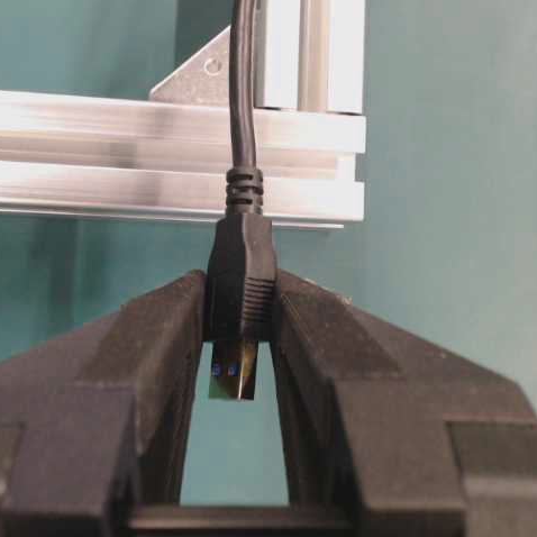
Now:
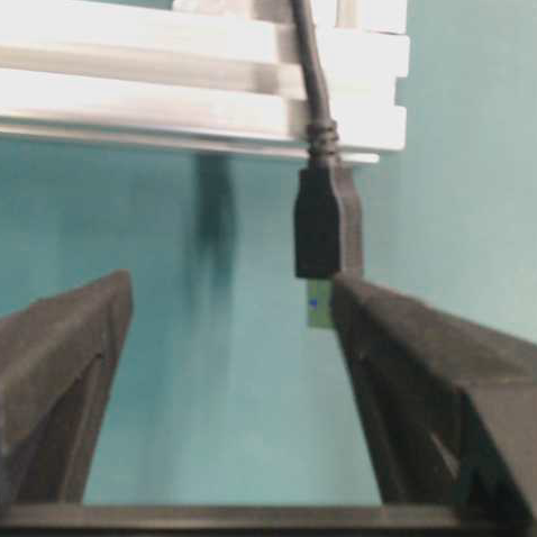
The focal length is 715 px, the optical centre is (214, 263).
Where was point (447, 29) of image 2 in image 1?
[407, 100]
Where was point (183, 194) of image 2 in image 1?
[162, 263]
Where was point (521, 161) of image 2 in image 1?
[481, 222]
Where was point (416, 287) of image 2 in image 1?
hidden
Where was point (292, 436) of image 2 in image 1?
[269, 488]
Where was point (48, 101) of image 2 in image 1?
[32, 187]
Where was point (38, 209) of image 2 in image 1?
[26, 280]
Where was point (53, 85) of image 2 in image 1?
[36, 172]
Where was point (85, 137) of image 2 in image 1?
[68, 214]
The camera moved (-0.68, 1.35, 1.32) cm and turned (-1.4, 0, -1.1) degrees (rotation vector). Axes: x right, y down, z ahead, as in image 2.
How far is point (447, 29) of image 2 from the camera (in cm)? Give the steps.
In image 1: (407, 100)
Lens distortion: small
With the camera's turn undone = (407, 100) rotated by (1.4, 0, 1.1) degrees = (411, 85)
Disparity in y = 85 - 29 = 56 px
Pixels from centre = 85 - 263 = -178 px
Depth = (focal length * move down - pixels from centre * move ahead) / disparity = (715 * 1.35 - (-178) * 1.32) / 56 = (965.25 - (-234.96)) / 56 = 1200.21 / 56 = 21.4 cm
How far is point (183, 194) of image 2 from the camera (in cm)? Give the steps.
In image 1: (162, 263)
Lens distortion: small
With the camera's turn undone = (162, 263) rotated by (1.4, 0, 1.1) degrees = (162, 245)
Disparity in y = 245 - 194 = 51 px
Pixels from centre = 245 - 263 = -18 px
Depth = (focal length * move down - pixels from centre * move ahead) / disparity = (715 * 1.35 - (-18) * 1.32) / 51 = (965.25 - (-23.76)) / 51 = 989.01 / 51 = 19.4 cm
